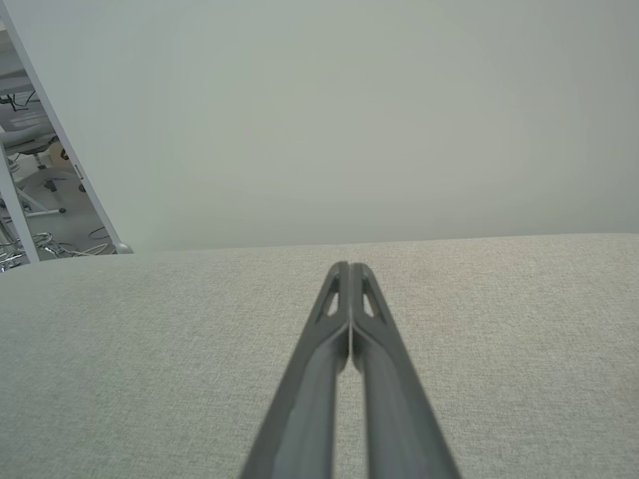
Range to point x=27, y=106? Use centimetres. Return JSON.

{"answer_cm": 254.6}

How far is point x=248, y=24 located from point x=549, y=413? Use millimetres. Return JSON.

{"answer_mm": 629}

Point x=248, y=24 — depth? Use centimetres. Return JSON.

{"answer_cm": 54.6}

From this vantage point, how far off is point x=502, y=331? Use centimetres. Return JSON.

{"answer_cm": 27.4}

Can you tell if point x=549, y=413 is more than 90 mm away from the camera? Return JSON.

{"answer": true}

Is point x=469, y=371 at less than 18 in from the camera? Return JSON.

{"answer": true}

